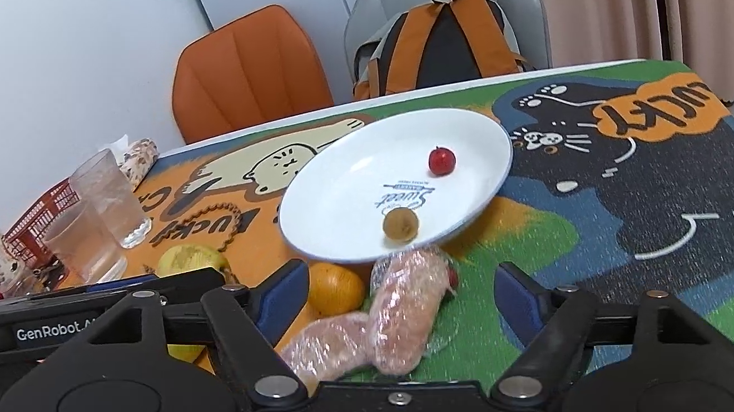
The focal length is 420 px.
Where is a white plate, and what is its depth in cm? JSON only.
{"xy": [333, 208], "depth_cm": 38.3}
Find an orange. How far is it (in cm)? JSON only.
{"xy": [336, 288], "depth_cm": 26.6}
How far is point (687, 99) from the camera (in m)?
0.357
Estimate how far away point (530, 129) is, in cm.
41.1
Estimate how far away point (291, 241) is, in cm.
31.3
